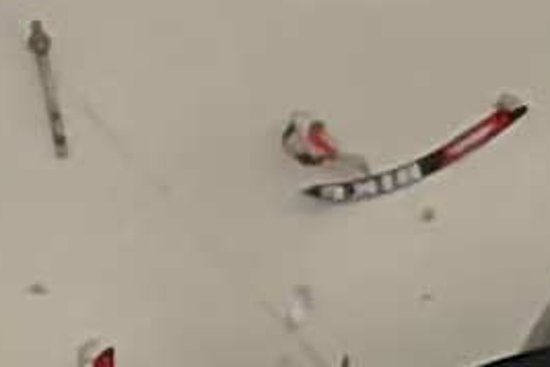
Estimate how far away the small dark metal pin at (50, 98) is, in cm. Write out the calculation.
Edges: (33, 19), (67, 156)
Physical size ≈ 10.1 cm
Size in pixels = √((67 - 33)² + (156 - 19)²) = 141 px
Focal length ≈ 1480 px
Depth = focal length · physical size / size in pixels = 1480 · 10.1 / 141 = 106.0 cm
